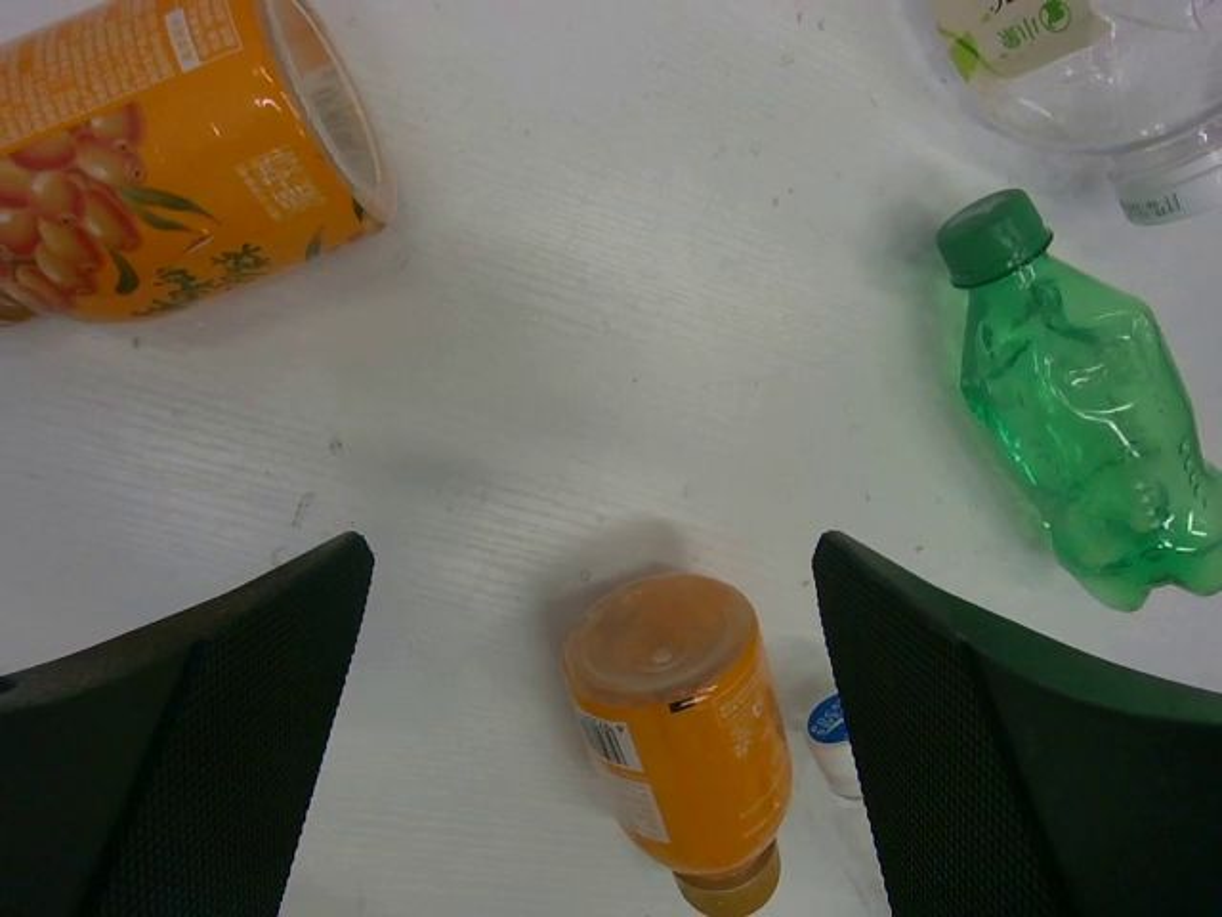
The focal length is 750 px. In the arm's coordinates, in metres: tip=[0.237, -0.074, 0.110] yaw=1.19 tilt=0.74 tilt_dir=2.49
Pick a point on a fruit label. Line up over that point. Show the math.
Fruit label: pixel (174, 134)
Where the gripper would land: (519, 498)
Gap right in the image ≈ -0.076 m
Gap up in the image ≈ 0.088 m
Image right, in the arm's axes = (cos(yaw), sin(yaw)) = (cos(1.19), sin(1.19)) = (0.372, 0.928)
Image up, in the arm's axes = (-sin(yaw), cos(yaw)) = (-0.928, 0.372)
Move = gap right · image right + gap up · image up = -0.076 · (0.372, 0.928) + 0.088 · (-0.928, 0.372) = (-0.110, -0.038) m
New position = tip + move = (0.237, -0.074) + (-0.110, -0.038) = (0.127, -0.112) m
Length of the move = √((-0.110)² + (-0.038)²) = 0.116 m
Lined up before moving (within 0.02 m)? 0.116 ≥ 0.02, so no
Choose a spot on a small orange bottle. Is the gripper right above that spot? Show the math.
Small orange bottle: pixel (684, 736)
Where the gripper would land: (519, 498)
Gap right in the image ≈ 0.038 m
Gap up in the image ≈ -0.057 m
Image right, in the arm's axes = (cos(yaw), sin(yaw)) = (cos(1.19), sin(1.19)) = (0.372, 0.928)
Image up, in the arm's axes = (-sin(yaw), cos(yaw)) = (-0.928, 0.372)
Move = gap right · image right + gap up · image up = 0.038 · (0.372, 0.928) + (-0.057) · (-0.928, 0.372) = (0.067, 0.014) m
New position = tip + move = (0.237, -0.074) + (0.067, 0.014) = (0.304, -0.060) m
Length of the move = √(0.067² + 0.014²) = 0.068 m
Lined up (within 0.02 m)? 0.068 ≥ 0.02, so no
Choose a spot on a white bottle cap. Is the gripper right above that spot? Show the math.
White bottle cap: pixel (825, 728)
Where the gripper would land: (519, 498)
Gap right in the image ≈ 0.107 m
Gap up in the image ≈ -0.085 m
Image right, in the arm's axes = (cos(yaw), sin(yaw)) = (cos(1.19), sin(1.19)) = (0.372, 0.928)
Image up, in the arm's axes = (-sin(yaw), cos(yaw)) = (-0.928, 0.372)
Move = gap right · image right + gap up · image up = 0.107 · (0.372, 0.928) + (-0.085) · (-0.928, 0.372) = (0.119, 0.068) m
New position = tip + move = (0.237, -0.074) + (0.119, 0.068) = (0.356, -0.006) m
Length of the move = √(0.119² + 0.068²) = 0.137 m
Lined up (within 0.02 m)? 0.137 ≥ 0.02, so no
